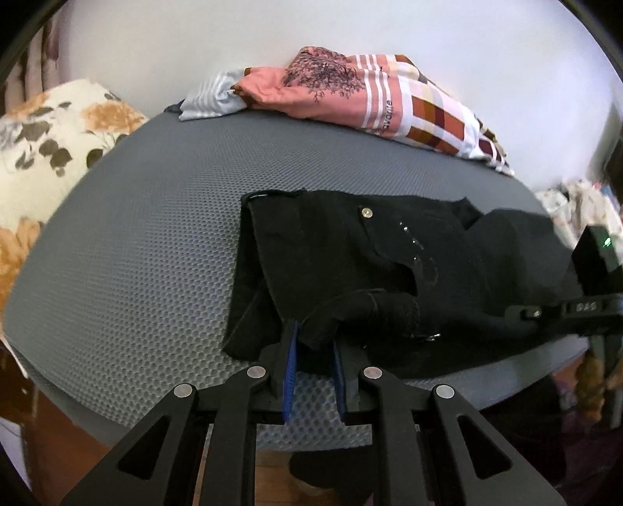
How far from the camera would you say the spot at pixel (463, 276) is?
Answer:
approx. 188 millimetres
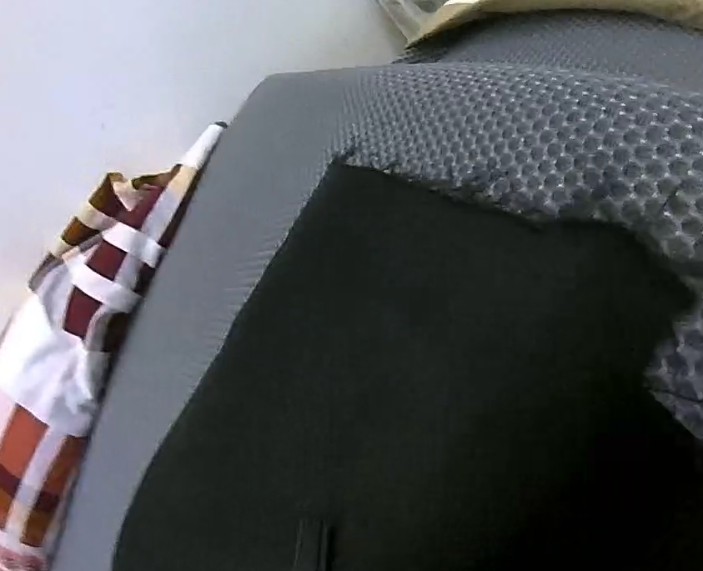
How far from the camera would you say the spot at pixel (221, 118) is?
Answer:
approx. 619 millimetres
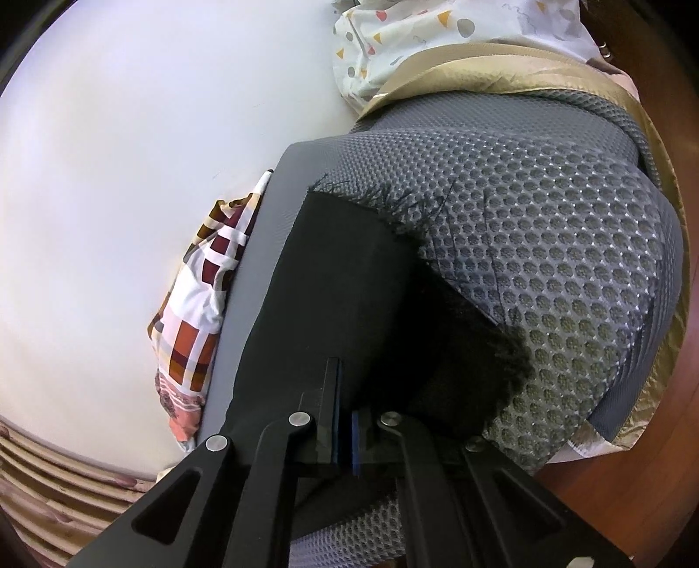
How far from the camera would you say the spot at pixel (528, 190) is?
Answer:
approx. 76 millimetres
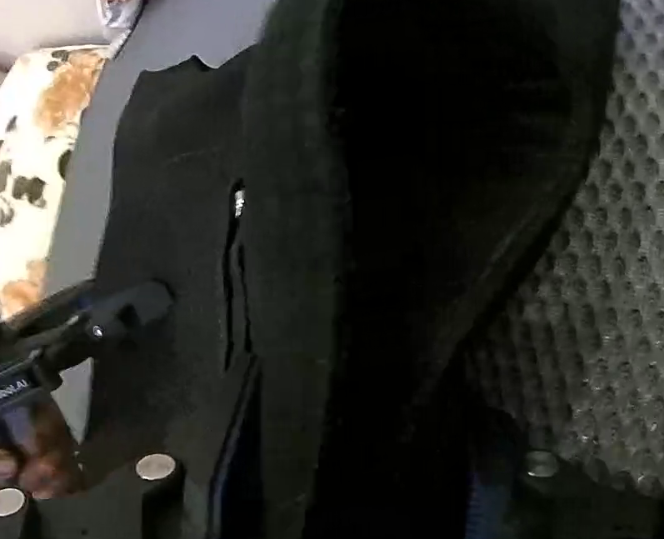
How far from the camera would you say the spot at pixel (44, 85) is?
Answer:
approx. 814 millimetres
